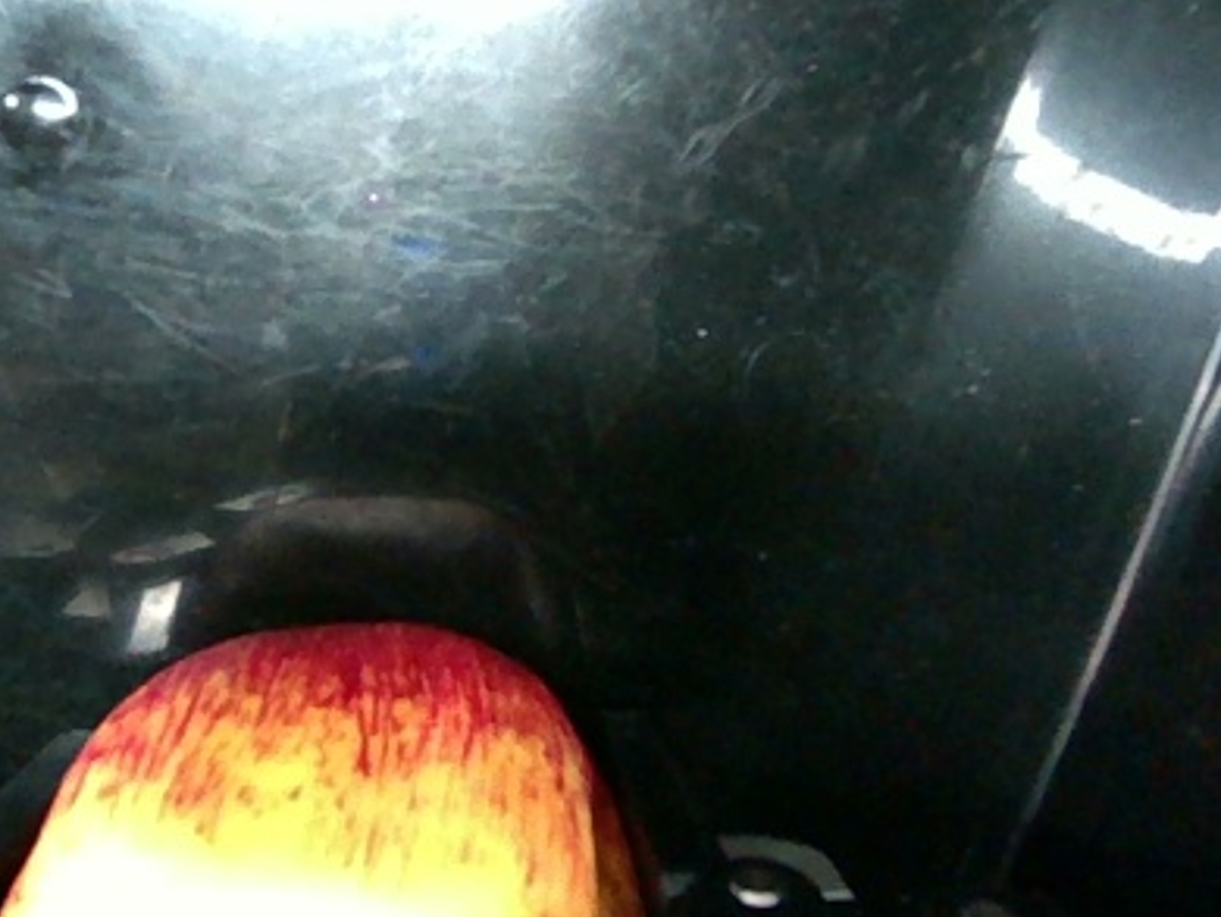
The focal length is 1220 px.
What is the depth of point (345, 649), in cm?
13.2
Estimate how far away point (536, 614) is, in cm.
15.8
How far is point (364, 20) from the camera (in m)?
0.150
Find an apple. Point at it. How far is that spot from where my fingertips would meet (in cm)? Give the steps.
Where the fingertips would meet: pixel (359, 769), depth ~ 16.4 cm
Apple: pixel (339, 837), depth ~ 10.5 cm
Ahead = object depth - fingertip depth = 10.5 - 16.4 = -5.9 cm
Right of the fingertips ~ 0.2 cm
Down from the fingertips ~ -1.7 cm
Total distance = sqrt(ahead**2 + right**2 + down**2) = sqrt((-5.9)**2 + 0.2**2 + (-1.7)**2) = 6.1 cm
